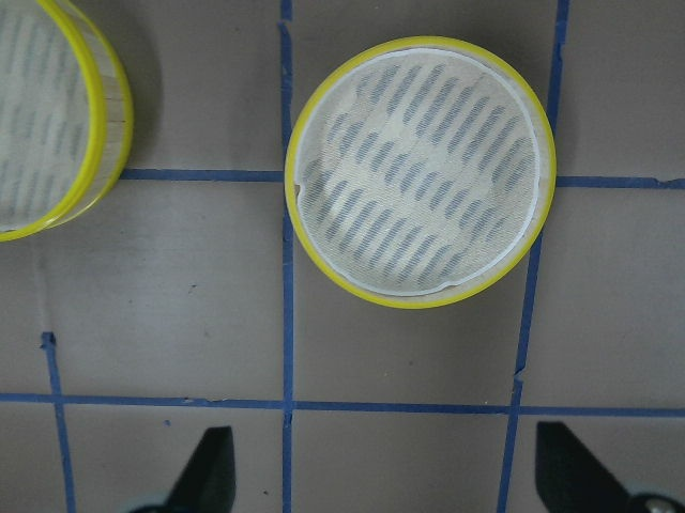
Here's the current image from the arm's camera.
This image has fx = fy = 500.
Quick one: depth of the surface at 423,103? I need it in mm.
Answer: I'd say 421 mm.
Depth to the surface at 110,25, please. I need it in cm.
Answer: Around 43.5 cm.
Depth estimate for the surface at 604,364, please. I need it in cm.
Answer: About 50.6 cm from the camera.
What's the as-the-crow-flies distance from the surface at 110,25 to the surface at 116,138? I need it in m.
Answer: I'd say 0.102 m.
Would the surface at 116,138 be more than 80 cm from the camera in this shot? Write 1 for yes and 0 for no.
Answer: 0
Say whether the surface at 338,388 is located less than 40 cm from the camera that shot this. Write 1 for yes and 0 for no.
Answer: 0
